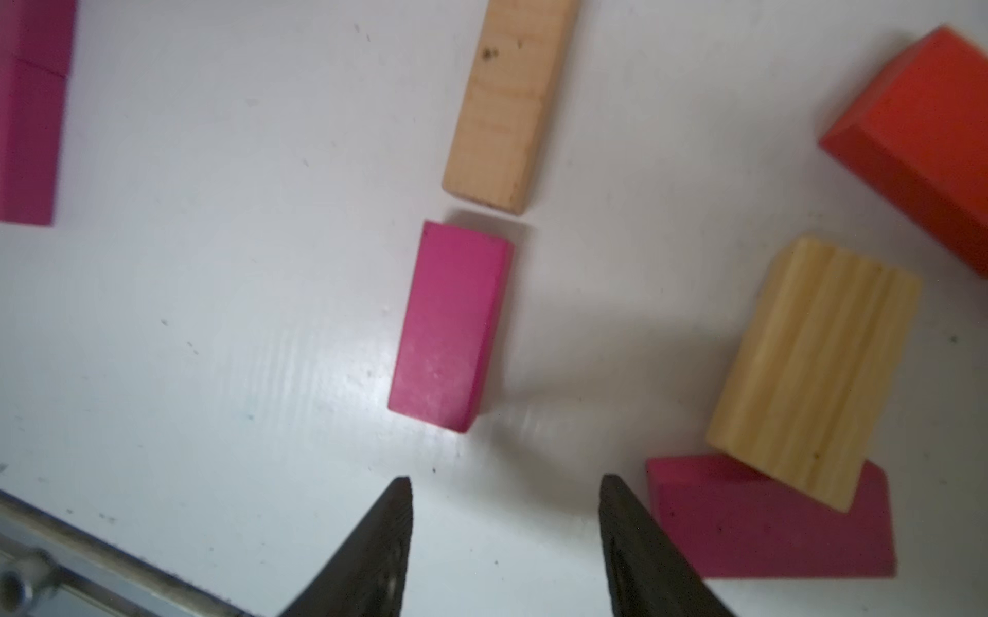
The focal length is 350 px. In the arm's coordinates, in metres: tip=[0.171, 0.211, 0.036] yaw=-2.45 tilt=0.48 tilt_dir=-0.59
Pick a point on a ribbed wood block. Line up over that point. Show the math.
Ribbed wood block: at (812, 363)
Where the gripper would land: (515, 446)
Gap right in the image ≈ 0.081 m
Gap up in the image ≈ 0.037 m
Image right, in the arm's axes = (cos(yaw), sin(yaw)) = (cos(-2.45), sin(-2.45)) = (-0.770, -0.638)
Image up, in the arm's axes = (-sin(yaw), cos(yaw)) = (0.638, -0.770)
Move = gap right · image right + gap up · image up = 0.081 · (-0.770, -0.638) + 0.037 · (0.638, -0.770) = (-0.039, -0.080) m
New position = tip + move = (0.171, 0.211) + (-0.039, -0.080) = (0.132, 0.131) m
Distance to move = √((-0.039)² + (-0.080)²) = 0.089 m
Lined up before moving (within 0.02 m)? 0.089 ≥ 0.02, so no
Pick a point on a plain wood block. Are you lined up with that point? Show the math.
Plain wood block: at (508, 102)
Where the gripper would land: (515, 446)
Gap right in the image ≈ 0.000 m
Gap up in the image ≈ 0.109 m
Image right, in the arm's axes = (cos(yaw), sin(yaw)) = (cos(-2.45), sin(-2.45)) = (-0.770, -0.638)
Image up, in the arm's axes = (-sin(yaw), cos(yaw)) = (0.638, -0.770)
Move = gap right · image right + gap up · image up = 0.000 · (-0.770, -0.638) + 0.109 · (0.638, -0.770) = (0.070, -0.084) m
New position = tip + move = (0.171, 0.211) + (0.070, -0.084) = (0.241, 0.127) m
Distance to move = √(0.070² + (-0.084)²) = 0.109 m
Lined up (within 0.02 m)? 0.109 ≥ 0.02, so no
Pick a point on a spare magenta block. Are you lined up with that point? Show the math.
Spare magenta block: at (747, 527)
Where the gripper would land: (515, 446)
Gap right in the image ≈ 0.069 m
Gap up in the image ≈ -0.009 m
Image right, in the arm's axes = (cos(yaw), sin(yaw)) = (cos(-2.45), sin(-2.45)) = (-0.770, -0.638)
Image up, in the arm's axes = (-sin(yaw), cos(yaw)) = (0.638, -0.770)
Move = gap right · image right + gap up · image up = 0.069 · (-0.770, -0.638) + (-0.009) · (0.638, -0.770) = (-0.059, -0.037) m
New position = tip + move = (0.171, 0.211) + (-0.059, -0.037) = (0.112, 0.174) m
Distance to move = √((-0.059)² + (-0.037)²) = 0.070 m
Lined up (within 0.02 m)? 0.070 ≥ 0.02, so no
